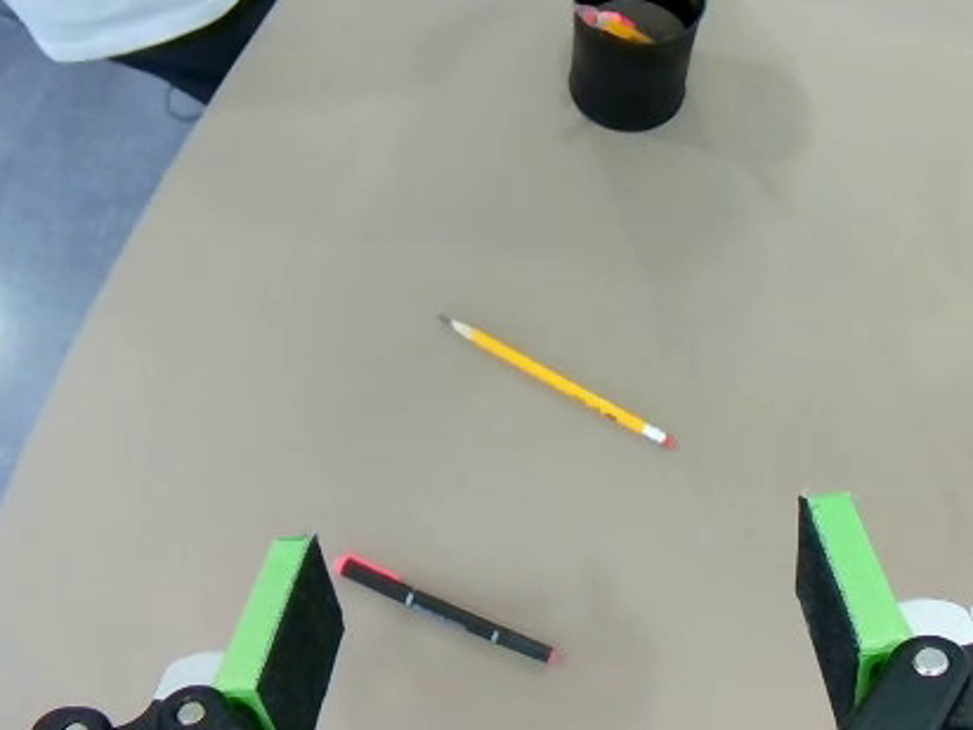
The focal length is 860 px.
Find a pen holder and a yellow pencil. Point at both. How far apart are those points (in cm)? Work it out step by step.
Pen holder: at (624, 81), depth ≈ 52.4 cm
Yellow pencil: at (471, 334), depth ≈ 52.1 cm
Offset across the image ≈ 18.4 cm
Depth offset = 52.4 − 52.1 = 0.3 cm
Straight-line distance = √(offset across the image² + depth offset²) = √(18.4² + 0.3²) = 18.4 cm
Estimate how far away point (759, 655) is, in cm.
45.6
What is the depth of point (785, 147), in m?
0.572
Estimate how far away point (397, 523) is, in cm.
48.4
